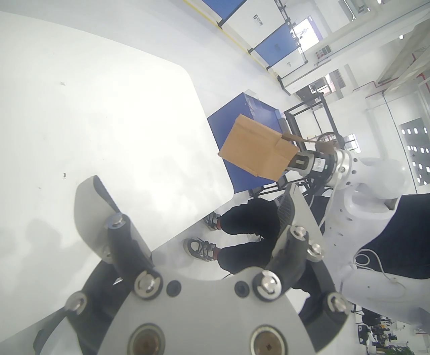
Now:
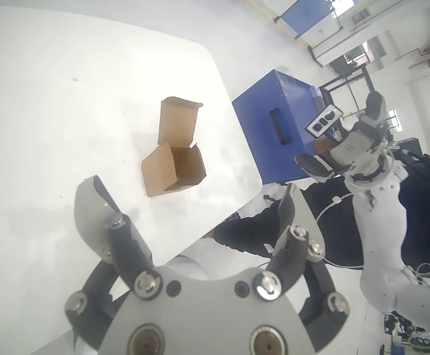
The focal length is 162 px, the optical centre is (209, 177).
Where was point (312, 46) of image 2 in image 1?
[281, 77]
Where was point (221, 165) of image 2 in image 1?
[195, 173]
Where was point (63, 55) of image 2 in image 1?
[52, 63]
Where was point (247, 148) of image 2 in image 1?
[219, 159]
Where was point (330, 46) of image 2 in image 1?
[297, 77]
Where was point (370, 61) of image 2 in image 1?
[332, 91]
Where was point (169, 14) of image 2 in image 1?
[152, 37]
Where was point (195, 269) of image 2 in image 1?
hidden
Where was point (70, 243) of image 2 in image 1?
[44, 236]
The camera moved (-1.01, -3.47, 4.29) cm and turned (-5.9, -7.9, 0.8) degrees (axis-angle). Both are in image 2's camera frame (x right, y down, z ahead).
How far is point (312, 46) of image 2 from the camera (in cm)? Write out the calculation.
Same point in image 1: (281, 77)
Lens distortion: too large to triangulate
Depth ≈ 443.0 cm
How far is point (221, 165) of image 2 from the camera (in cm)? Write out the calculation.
Same point in image 1: (195, 173)
Lens distortion: small
Without the rotation = (195, 173) rotated by (5.9, 7.9, -0.8) degrees = (217, 156)
Shift in y = 156 - 165 = -9 px, too small to triangulate
Depth ≈ 50.0 cm
